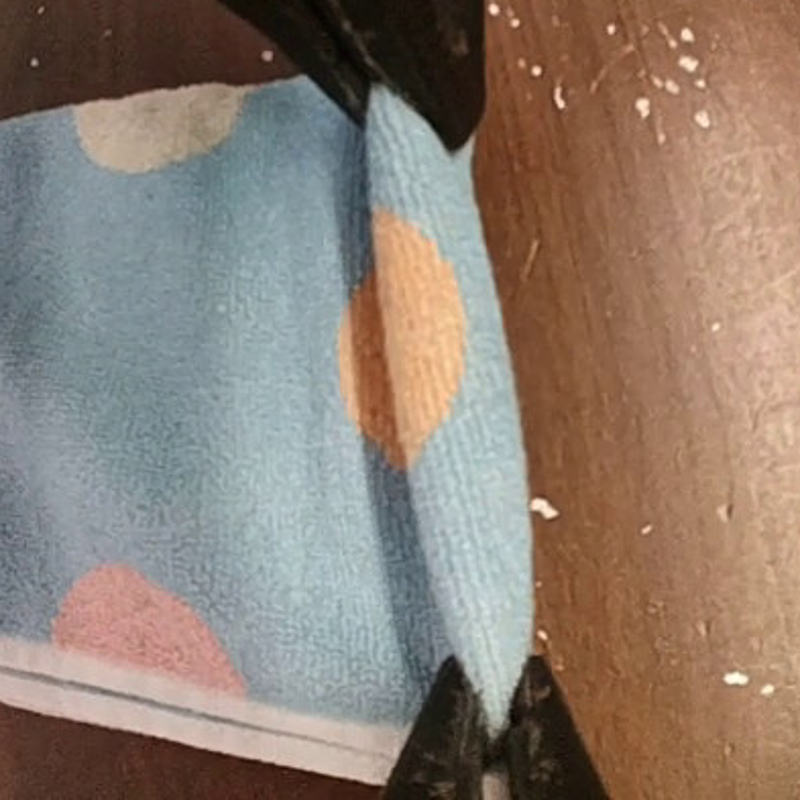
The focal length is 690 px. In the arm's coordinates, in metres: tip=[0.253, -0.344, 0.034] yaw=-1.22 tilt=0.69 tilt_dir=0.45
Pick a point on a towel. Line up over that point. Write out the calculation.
Towel: at (174, 454)
Spot straight below the gripper: (505, 655)
Gap right in the image ~ -0.061 m
Gap up in the image ~ 0.035 m
Image right, in the arm's axes = (cos(yaw), sin(yaw)) = (cos(-1.22), sin(-1.22)) = (0.344, -0.939)
Image up, in the arm's axes = (-sin(yaw), cos(yaw)) = (0.939, 0.344)
Move = gap right * image right + gap up * image up = -0.061 * (0.344, -0.939) + 0.035 * (0.939, 0.344) = (0.012, 0.069) m
New position = tip + move = (0.253, -0.344) + (0.012, 0.069) = (0.265, -0.275) m
Distance to move = sqrt(0.012**2 + 0.069**2) = 0.070 m
Lined up before the move (within 0.02 m)? 0.070 >= 0.02, so no
